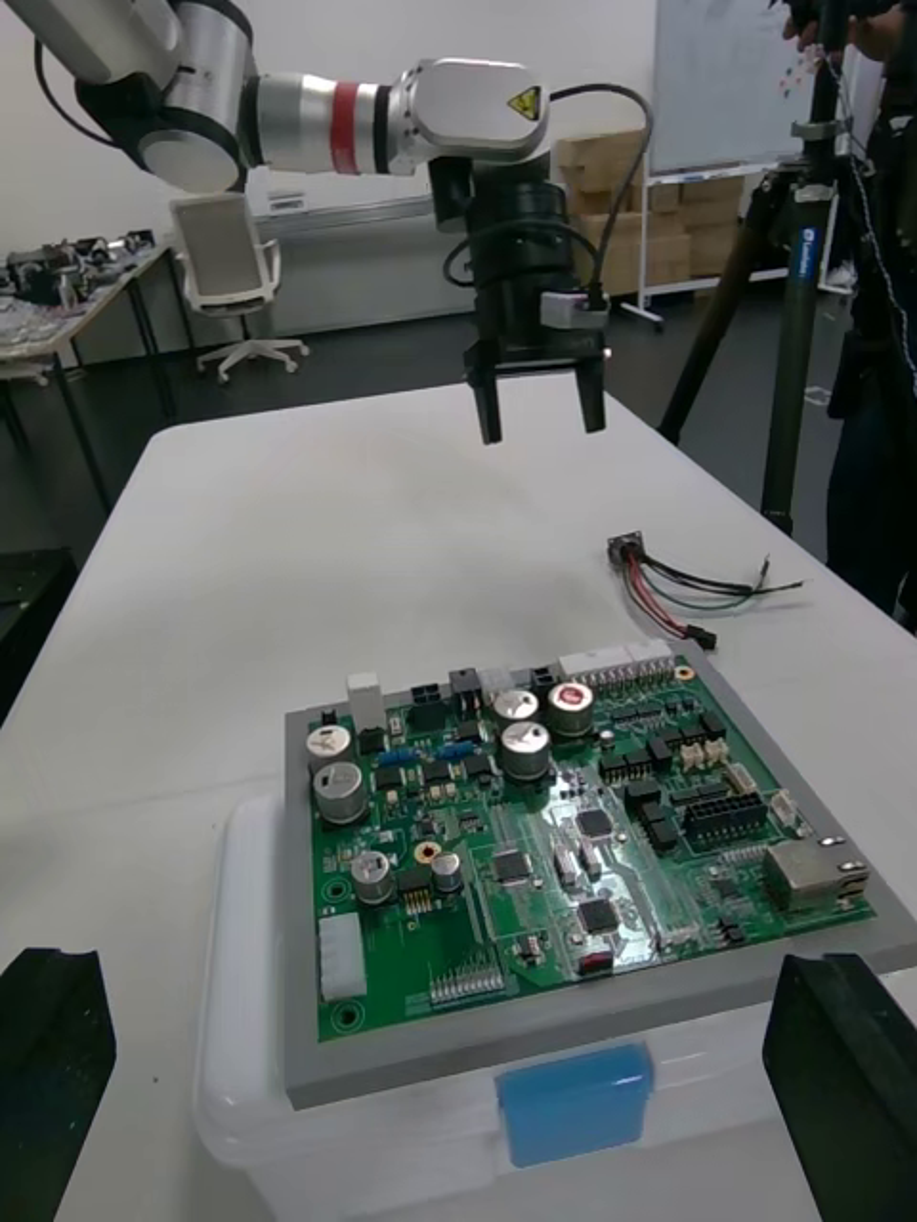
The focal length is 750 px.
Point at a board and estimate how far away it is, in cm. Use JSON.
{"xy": [658, 821], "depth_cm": 26.0}
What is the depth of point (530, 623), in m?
0.639
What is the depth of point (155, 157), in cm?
53.7
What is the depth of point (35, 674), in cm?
64.1
